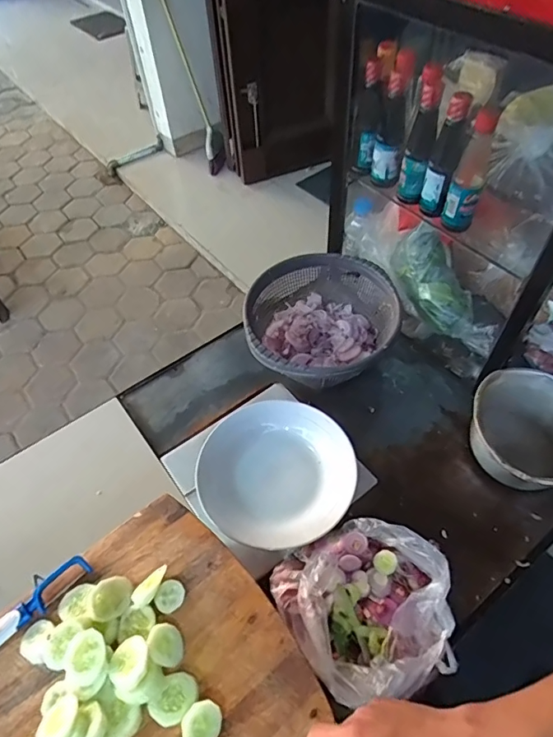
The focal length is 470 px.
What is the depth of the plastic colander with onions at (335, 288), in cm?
79.4
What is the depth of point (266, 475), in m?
0.657
